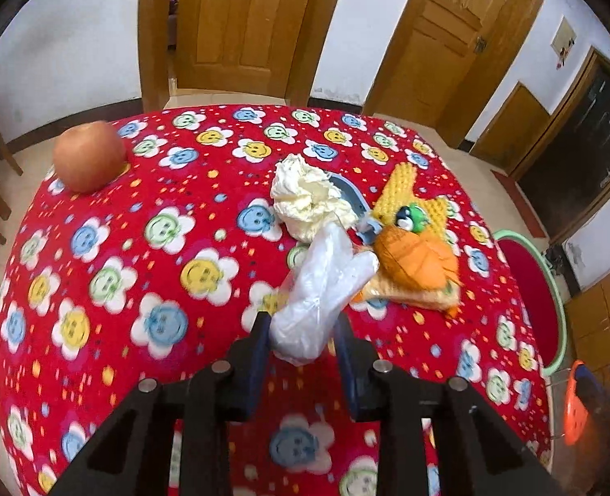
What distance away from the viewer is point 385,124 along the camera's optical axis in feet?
1.111

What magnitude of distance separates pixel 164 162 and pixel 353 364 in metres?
0.228

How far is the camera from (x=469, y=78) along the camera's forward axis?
4.234ft

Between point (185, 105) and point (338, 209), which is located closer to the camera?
point (338, 209)

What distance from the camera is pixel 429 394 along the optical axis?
6.6 cm

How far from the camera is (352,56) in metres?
1.059

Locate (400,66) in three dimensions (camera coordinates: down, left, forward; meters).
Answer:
(-1.249, -0.650, 1.289)

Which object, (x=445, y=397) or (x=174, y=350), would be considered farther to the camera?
(x=174, y=350)

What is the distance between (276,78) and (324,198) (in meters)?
1.545

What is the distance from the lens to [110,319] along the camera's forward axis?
0.393ft

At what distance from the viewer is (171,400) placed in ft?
0.198

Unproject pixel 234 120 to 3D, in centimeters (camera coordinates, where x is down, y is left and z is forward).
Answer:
(-14.8, 8.1, 25.6)

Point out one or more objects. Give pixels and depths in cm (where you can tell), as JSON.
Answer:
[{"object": "apple", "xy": [88, 156]}, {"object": "clear bag", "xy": [323, 293]}, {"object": "tissue wad", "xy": [308, 200], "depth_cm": 15.9}]

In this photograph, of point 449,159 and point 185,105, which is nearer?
point 185,105

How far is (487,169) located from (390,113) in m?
1.068

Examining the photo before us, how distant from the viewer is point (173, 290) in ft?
0.470

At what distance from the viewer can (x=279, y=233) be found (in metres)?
0.184

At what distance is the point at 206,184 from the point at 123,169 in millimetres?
95
